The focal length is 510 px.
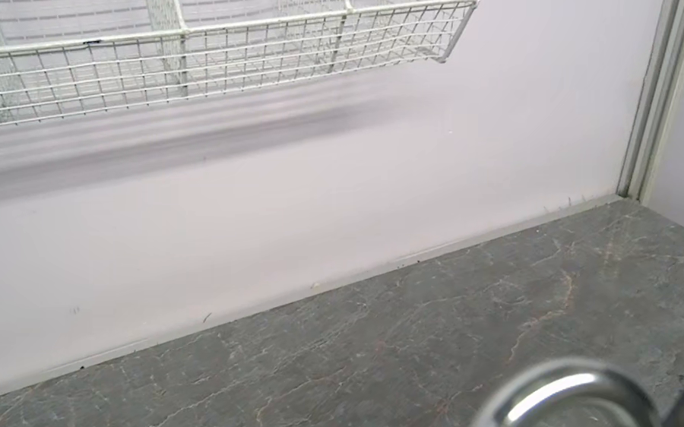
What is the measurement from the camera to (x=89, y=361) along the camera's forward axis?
1.730 ft

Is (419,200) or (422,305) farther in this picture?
(419,200)

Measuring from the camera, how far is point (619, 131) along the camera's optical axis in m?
0.768

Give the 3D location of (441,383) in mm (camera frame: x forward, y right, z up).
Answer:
(472, 95, -153)

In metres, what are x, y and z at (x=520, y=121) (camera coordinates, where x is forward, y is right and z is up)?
(0.680, 0.236, 0.111)

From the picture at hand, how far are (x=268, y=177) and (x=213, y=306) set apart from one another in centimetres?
15.3

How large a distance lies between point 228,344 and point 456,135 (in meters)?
0.361

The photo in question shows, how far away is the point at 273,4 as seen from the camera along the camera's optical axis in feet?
1.609

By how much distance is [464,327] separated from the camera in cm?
53.4

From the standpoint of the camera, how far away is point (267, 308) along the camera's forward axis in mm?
586

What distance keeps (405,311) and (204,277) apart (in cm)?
22.8

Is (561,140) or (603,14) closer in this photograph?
(603,14)

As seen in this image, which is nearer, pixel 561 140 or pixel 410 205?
pixel 410 205

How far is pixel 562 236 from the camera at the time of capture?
26.62 inches

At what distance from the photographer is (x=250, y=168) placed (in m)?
0.560

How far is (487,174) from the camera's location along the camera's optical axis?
691 millimetres

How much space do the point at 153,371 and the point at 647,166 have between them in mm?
737

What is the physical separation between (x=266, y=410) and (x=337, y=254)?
0.735 ft

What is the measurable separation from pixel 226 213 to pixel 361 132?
0.174 metres

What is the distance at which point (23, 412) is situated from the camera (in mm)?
474

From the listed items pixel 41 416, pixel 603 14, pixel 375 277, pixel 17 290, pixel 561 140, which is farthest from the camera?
pixel 561 140

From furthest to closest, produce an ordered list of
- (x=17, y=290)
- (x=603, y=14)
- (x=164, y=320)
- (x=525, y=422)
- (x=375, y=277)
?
(x=603, y=14) → (x=375, y=277) → (x=164, y=320) → (x=17, y=290) → (x=525, y=422)

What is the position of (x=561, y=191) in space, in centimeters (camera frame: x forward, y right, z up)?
(76.1, 33.0, 2.8)
